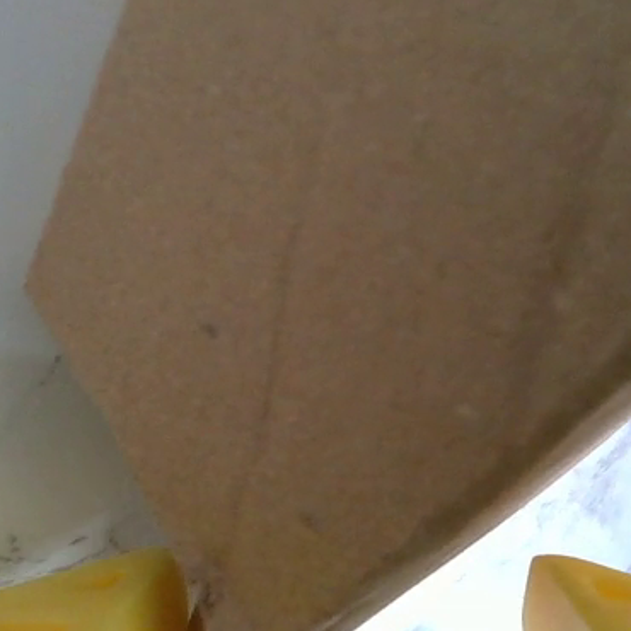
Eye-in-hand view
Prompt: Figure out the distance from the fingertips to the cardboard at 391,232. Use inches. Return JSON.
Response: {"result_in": 2.1}

